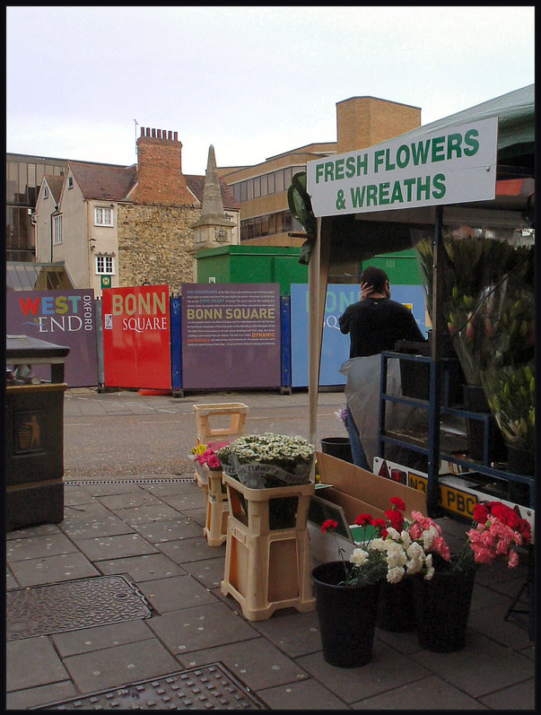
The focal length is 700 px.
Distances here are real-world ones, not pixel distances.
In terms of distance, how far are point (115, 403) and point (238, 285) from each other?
335 centimetres

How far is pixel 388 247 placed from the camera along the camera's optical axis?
6286 millimetres

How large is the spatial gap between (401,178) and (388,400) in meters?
1.51

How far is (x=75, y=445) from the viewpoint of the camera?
9.25m

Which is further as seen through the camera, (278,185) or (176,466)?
(278,185)

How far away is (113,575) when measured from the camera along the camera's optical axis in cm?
456

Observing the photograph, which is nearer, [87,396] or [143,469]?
[143,469]

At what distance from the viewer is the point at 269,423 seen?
36.0 ft

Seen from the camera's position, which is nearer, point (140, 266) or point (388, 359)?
point (388, 359)

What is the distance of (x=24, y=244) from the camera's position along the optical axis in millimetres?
62569

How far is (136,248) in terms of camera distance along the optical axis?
45036mm

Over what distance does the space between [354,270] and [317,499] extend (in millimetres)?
3086

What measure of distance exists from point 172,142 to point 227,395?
35794 mm

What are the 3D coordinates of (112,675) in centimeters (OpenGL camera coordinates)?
(-74, -149, -329)

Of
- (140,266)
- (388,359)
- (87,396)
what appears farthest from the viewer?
(140,266)

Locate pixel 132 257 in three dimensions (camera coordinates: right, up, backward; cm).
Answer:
(-888, 640, -4491)

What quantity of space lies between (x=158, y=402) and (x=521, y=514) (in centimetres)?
1025

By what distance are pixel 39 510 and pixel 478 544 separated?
360cm

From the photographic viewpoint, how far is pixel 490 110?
4.03 metres

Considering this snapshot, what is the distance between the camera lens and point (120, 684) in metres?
3.20

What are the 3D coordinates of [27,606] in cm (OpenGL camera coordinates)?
(-142, -145, -408)

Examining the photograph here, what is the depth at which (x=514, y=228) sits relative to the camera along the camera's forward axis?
15.0 feet

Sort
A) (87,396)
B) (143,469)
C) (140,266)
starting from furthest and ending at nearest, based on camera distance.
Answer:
1. (140,266)
2. (87,396)
3. (143,469)
